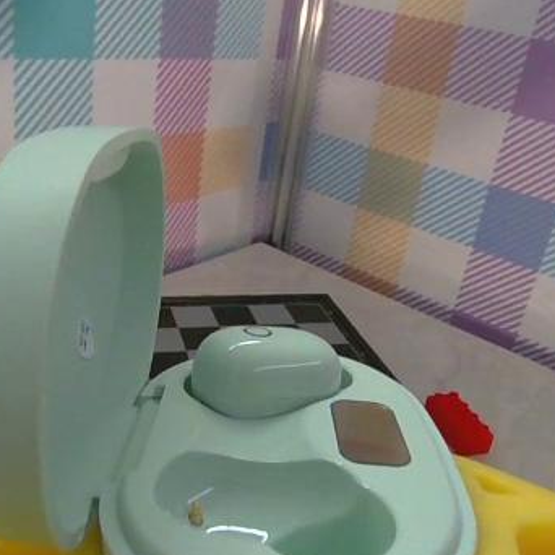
For the lid to get to the charging case located at 315,523, it must be dragged across the image to the right.
Pushing the lid to the seated earbud moves it, in depth from the camera, farther
Carrying the lid to the seated earbud means a horizontal move to the right in the frame.
the on-screen vertical direction for getting the charging case located at 315,523 to the lid is up
